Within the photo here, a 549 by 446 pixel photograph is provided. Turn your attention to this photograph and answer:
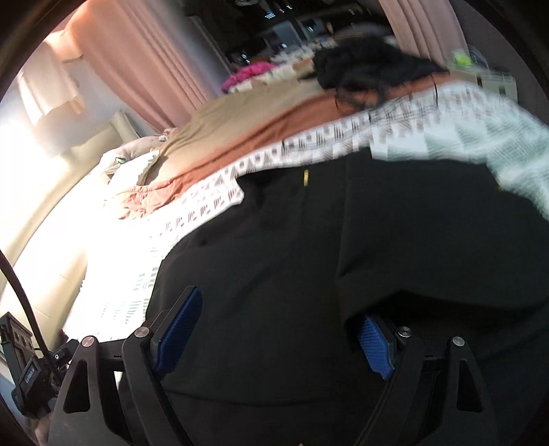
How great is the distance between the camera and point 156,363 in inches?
2.27

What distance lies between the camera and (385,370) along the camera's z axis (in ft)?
0.192

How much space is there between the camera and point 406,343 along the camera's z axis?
0.208ft

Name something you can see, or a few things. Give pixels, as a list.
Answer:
- shirt [274,261]
